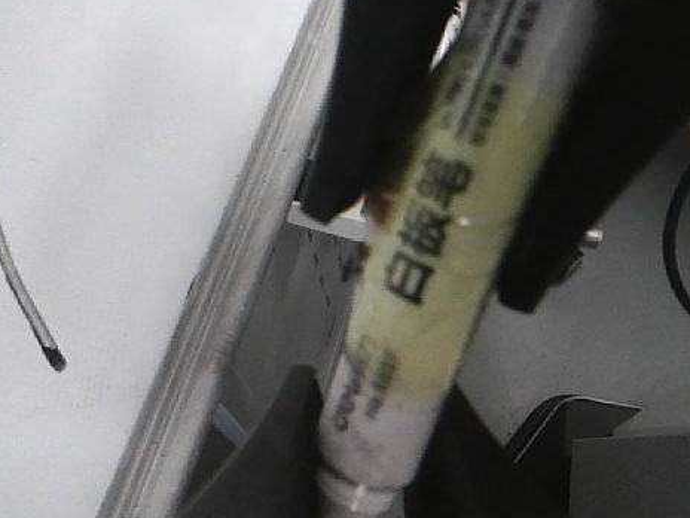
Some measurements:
[INFO] the surface at (281, 6) or the surface at (662, 23) farther away: the surface at (281, 6)
[INFO] the surface at (586, 316) or the surface at (39, 460) farther away: the surface at (586, 316)
[INFO] the surface at (131, 237) or the surface at (320, 161) farther away: the surface at (131, 237)
[INFO] depth reading for the surface at (388, 176): 77 mm
